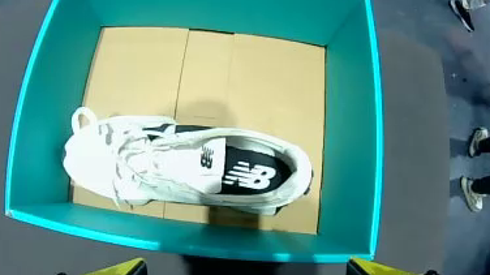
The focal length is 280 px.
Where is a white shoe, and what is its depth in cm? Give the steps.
Location: (194, 164)
Edges: (184, 204), (192, 128)
Apparent size = √((192 − 184)² + (204 − 128)²) = 76 px
Real size ≈ 7.5 cm
Distance from the camera = focal length × real size ÷ apparent size = 280 × 7.5 ÷ 76 = 27.6 cm
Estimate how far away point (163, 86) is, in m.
0.362
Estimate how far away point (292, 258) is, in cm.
22.7
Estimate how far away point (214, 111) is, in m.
0.369
